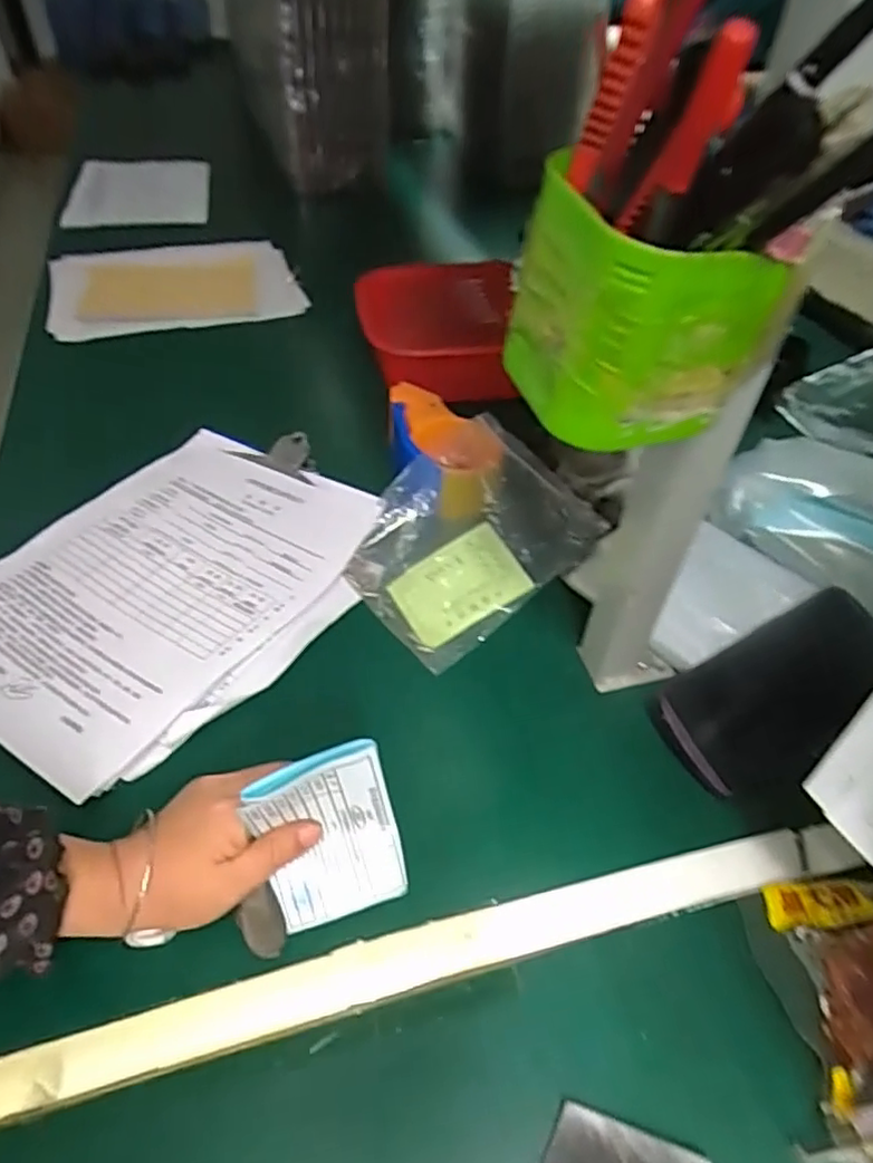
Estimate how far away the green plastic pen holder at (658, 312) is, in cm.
26.9
